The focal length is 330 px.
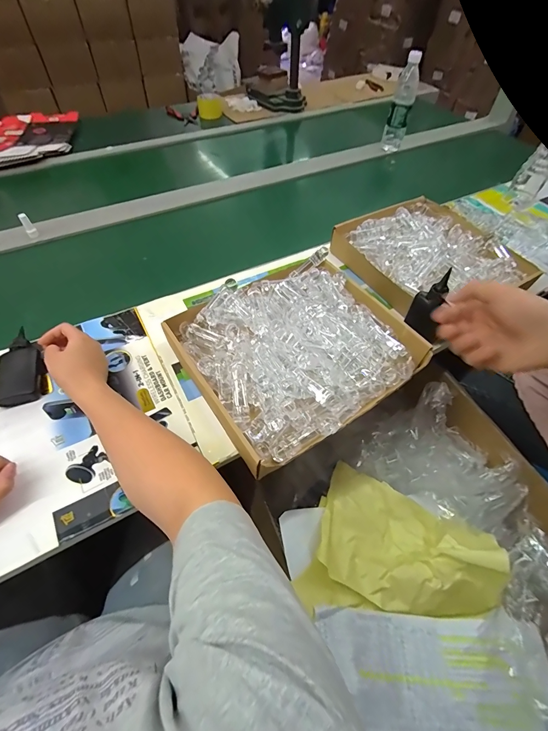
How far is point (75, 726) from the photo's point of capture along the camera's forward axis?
0.211m

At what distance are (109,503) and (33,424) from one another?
0.556 feet

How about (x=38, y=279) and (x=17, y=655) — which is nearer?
(x=17, y=655)

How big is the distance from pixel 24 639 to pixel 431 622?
0.525m

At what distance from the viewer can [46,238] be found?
75.0 cm

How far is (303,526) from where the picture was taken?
482mm

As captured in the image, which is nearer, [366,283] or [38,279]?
[366,283]

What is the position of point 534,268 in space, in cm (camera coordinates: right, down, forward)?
(48.9, -18.3, 61.6)

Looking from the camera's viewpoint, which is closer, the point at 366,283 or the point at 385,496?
the point at 385,496

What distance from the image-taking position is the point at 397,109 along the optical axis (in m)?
0.933

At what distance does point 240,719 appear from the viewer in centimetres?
14.8

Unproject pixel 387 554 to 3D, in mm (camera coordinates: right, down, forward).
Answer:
(167, 278, 483)

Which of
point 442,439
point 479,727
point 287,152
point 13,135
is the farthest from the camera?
point 287,152

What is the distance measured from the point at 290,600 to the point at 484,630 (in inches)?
14.00

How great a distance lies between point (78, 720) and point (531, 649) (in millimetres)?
496

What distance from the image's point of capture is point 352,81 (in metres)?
1.403

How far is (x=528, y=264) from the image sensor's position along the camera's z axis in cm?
62.5

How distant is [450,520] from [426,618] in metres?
0.144

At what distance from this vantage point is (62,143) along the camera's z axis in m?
1.019

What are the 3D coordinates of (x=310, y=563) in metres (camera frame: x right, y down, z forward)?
(0.051, 0.272, 0.451)

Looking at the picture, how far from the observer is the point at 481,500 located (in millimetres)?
528

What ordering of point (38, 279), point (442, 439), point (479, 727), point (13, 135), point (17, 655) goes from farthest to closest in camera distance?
point (13, 135) → point (38, 279) → point (442, 439) → point (17, 655) → point (479, 727)

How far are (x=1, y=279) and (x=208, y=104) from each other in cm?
96.4
